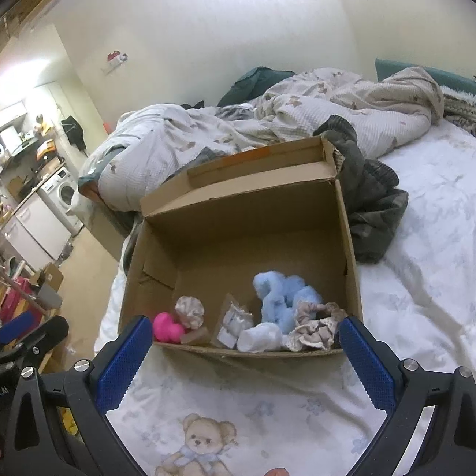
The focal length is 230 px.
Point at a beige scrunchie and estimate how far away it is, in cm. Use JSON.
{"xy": [191, 309], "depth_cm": 30.3}
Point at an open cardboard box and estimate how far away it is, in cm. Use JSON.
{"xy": [249, 212], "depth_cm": 29.7}
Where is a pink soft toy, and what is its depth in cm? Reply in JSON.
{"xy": [166, 328], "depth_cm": 29.9}
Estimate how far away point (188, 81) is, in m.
1.221
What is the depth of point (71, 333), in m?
1.111
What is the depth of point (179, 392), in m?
0.256
